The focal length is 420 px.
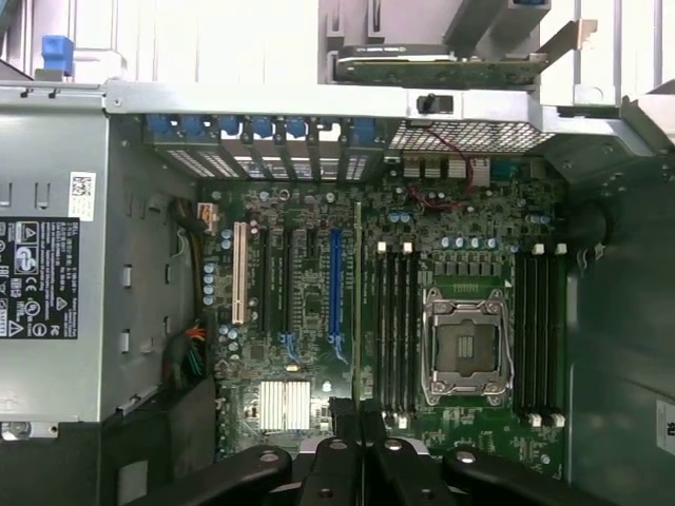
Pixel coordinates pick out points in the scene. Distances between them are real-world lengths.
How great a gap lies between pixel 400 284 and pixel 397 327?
3.8 centimetres

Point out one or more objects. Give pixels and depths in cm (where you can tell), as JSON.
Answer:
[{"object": "processor socket", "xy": [467, 348], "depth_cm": 36.3}, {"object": "ram stick", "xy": [359, 305]}]

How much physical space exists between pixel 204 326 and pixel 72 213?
0.150 m

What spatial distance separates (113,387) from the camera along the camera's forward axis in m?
0.229

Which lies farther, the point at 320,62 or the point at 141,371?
the point at 320,62

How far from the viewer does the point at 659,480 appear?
0.853 feet

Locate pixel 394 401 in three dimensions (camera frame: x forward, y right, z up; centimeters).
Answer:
(36.2, 5.1, -12.5)

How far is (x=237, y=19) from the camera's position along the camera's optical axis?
15.24 inches

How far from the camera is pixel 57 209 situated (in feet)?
0.711

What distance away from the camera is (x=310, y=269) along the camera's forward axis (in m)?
0.364

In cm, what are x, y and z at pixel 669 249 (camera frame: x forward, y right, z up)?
(25.4, 20.6, 0.5)

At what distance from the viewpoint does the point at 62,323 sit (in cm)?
21.6

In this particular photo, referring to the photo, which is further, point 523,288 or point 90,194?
point 523,288

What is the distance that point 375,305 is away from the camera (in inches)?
14.20

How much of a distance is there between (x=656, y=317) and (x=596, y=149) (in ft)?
0.381

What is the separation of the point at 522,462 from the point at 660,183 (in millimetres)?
255

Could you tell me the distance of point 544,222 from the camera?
364 mm

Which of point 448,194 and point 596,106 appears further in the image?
point 448,194
